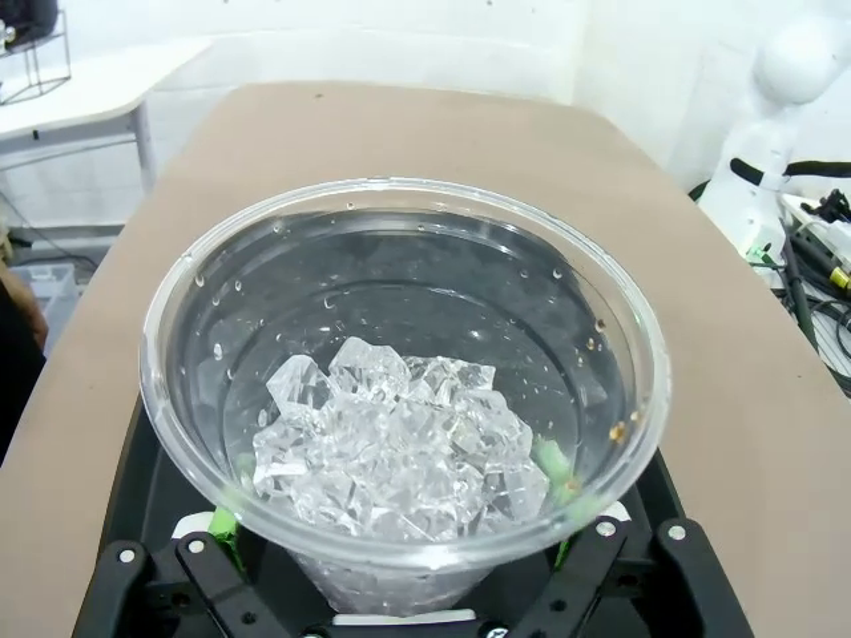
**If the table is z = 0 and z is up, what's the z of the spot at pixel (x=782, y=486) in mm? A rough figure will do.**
It's 0 millimeters up.

